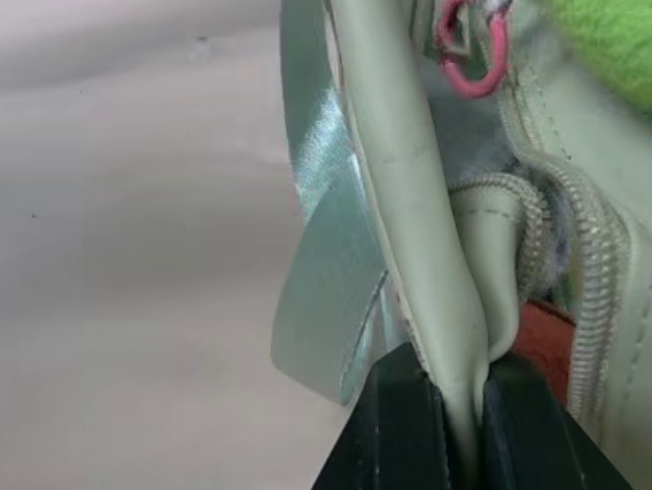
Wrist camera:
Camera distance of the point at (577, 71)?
It's roughly 112 mm from the lens.

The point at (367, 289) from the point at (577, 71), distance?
approx 54 mm

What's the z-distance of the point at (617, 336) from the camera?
About 86 mm from the camera.

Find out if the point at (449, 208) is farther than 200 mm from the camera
no

